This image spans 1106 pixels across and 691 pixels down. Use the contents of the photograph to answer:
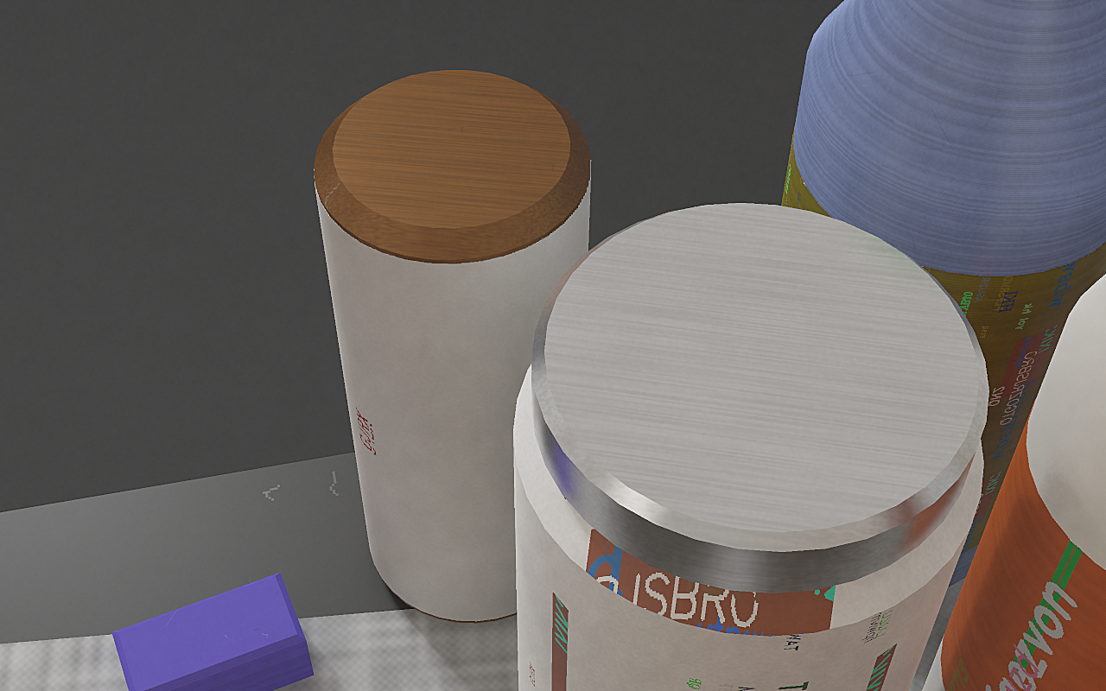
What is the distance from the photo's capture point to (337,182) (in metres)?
0.282

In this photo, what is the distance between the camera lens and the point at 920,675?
365mm

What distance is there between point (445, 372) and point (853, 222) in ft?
0.278

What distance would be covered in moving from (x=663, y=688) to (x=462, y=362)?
0.265 ft

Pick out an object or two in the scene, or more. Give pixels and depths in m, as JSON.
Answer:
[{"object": "can", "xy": [446, 313], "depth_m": 0.285}]

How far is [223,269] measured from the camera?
1298 millimetres

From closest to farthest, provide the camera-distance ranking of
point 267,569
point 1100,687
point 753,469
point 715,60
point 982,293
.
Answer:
point 753,469 < point 1100,687 < point 982,293 < point 267,569 < point 715,60

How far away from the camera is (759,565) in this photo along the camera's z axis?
218mm

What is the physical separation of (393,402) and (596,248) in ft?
0.247

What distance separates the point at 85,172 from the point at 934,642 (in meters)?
1.152

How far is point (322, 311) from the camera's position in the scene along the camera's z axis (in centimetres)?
126.7

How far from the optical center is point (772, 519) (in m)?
0.217

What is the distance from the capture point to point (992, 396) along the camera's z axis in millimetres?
320

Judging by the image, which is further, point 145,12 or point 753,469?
point 145,12

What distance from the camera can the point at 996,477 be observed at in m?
0.348

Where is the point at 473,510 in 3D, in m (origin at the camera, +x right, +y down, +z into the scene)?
(-0.017, 0.036, 0.334)

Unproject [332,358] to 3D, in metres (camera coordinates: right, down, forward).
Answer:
(-0.179, 0.011, 1.233)

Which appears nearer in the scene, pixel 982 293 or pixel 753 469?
pixel 753 469
